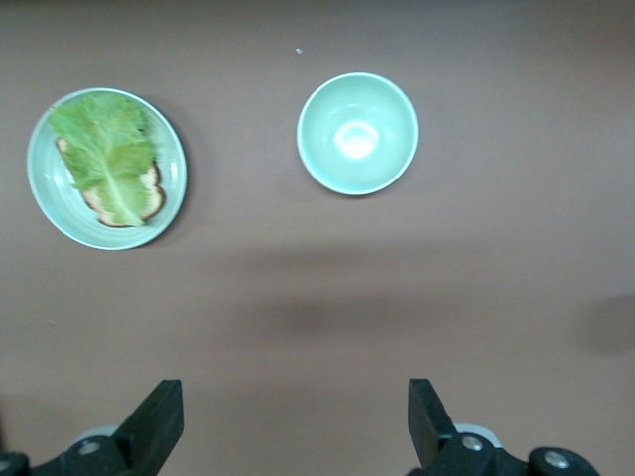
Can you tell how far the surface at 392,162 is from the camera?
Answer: 45.7 centimeters.
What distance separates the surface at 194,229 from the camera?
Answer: 50.9 centimeters.
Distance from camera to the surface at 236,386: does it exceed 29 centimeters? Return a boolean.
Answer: True
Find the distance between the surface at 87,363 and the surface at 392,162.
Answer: 50.0 centimeters.
